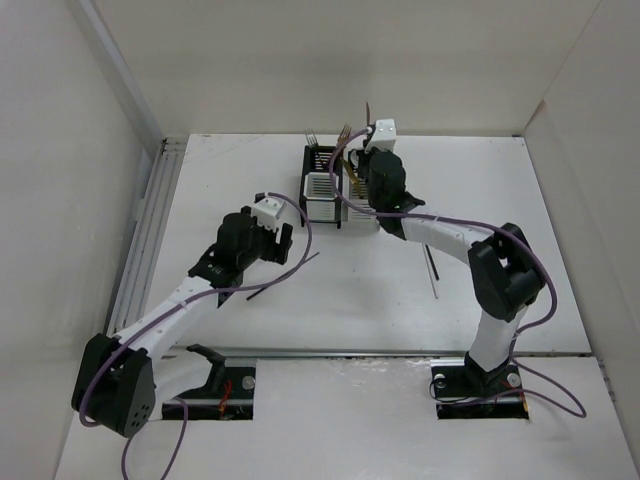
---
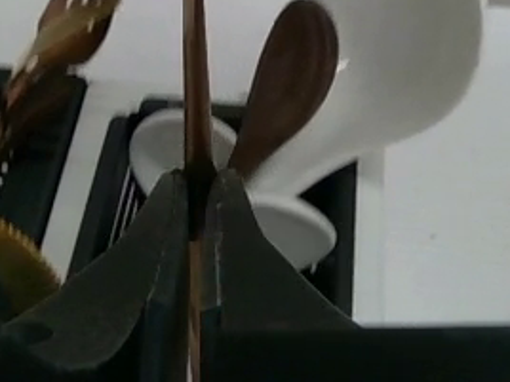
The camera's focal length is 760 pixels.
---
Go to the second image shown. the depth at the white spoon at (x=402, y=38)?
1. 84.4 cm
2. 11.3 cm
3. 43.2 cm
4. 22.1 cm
4.
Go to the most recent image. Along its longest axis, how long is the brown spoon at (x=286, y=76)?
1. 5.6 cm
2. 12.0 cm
1.
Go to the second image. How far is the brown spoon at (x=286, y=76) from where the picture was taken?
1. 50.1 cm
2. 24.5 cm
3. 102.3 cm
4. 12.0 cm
2.
